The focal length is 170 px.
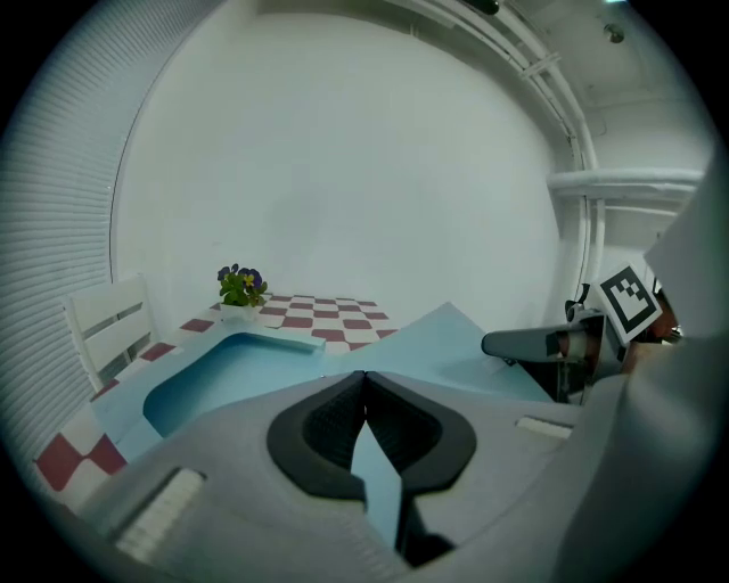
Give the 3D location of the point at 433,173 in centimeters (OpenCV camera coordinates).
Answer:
(34.1, -58.3, 71.6)

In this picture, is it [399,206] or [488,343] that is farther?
[399,206]

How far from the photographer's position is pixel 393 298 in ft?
2.737

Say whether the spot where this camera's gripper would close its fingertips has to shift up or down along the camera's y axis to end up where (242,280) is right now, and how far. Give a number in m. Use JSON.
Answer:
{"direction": "up", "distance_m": 0.077}

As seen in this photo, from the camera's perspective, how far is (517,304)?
1.175 metres

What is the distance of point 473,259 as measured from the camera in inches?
35.74

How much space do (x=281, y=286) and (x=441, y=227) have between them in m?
0.811

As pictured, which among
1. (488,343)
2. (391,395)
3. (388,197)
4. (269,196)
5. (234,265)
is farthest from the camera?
(388,197)

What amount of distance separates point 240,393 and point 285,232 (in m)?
0.603

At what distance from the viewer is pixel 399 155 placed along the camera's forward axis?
2.154 ft

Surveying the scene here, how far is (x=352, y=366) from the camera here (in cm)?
30.5

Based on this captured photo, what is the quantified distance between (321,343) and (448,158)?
1027 mm

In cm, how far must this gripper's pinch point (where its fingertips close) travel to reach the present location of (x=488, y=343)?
12.8

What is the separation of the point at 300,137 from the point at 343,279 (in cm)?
64.1

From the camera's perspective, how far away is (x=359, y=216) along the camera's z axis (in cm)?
69.4

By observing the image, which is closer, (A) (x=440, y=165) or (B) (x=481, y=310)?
(A) (x=440, y=165)

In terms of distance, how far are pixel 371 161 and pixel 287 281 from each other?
0.637 metres

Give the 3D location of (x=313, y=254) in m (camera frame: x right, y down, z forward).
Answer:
(-0.209, -0.155, 0.689)

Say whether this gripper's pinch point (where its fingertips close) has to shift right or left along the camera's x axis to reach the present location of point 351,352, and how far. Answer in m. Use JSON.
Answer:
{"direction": "left", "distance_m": 0.035}

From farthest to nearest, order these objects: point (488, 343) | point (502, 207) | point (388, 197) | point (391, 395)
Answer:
1. point (502, 207)
2. point (388, 197)
3. point (488, 343)
4. point (391, 395)

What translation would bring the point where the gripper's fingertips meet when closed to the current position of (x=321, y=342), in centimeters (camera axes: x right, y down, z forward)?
(-9.0, 4.4, 20.9)

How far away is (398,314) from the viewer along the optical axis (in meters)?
0.865

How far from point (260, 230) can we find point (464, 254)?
3.346 ft

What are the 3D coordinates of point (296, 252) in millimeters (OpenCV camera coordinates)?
(-276, -162, 670)

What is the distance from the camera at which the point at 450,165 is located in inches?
28.53

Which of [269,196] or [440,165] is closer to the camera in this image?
[269,196]

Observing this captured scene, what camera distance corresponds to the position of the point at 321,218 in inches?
25.92
